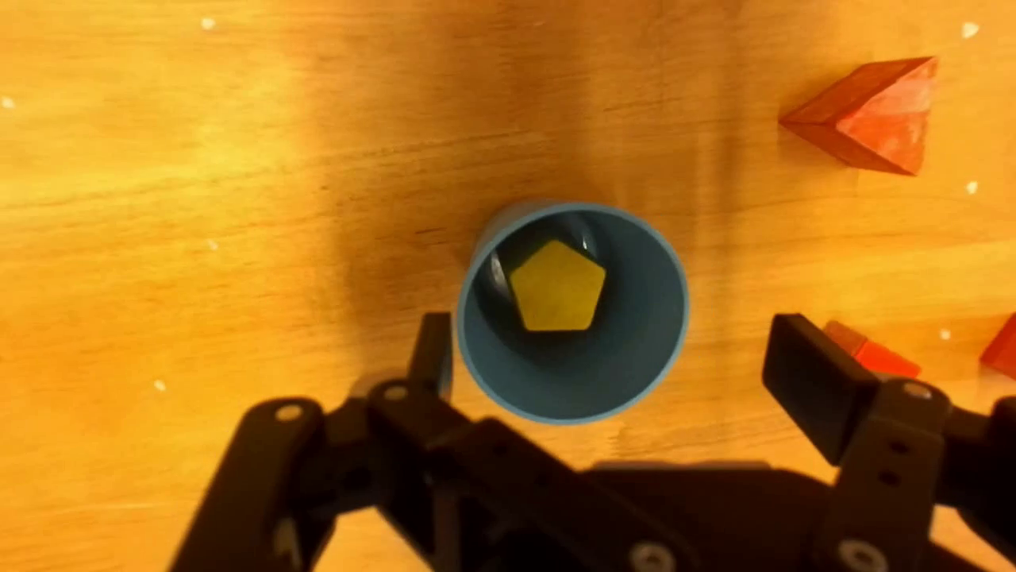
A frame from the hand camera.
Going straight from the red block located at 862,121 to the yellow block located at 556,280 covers 5 inches.
